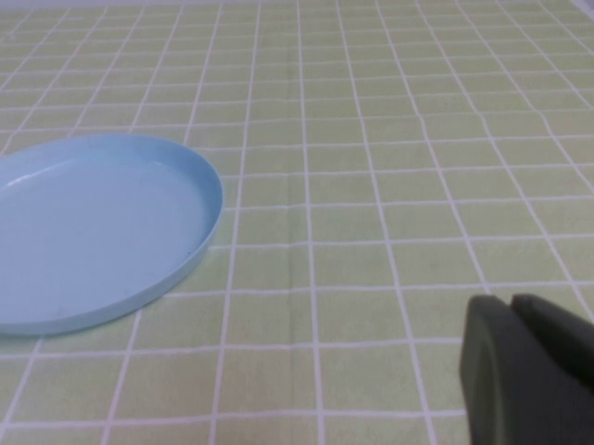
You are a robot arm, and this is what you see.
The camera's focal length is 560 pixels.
[request] Work out how far the blue plate at pixel x=94, y=223 is from the spot at pixel x=137, y=188. [millimetres]
[reply] 43
[request] The spot at pixel x=28, y=381 is how far from the camera (millimetres)?
[reply] 267
[request] what is distance of the spot at pixel x=483, y=403 to the camera
[millimetres]
[reply] 69
[request] Estimate depth: the blue plate at pixel x=94, y=223. [millimetres]
[reply] 356
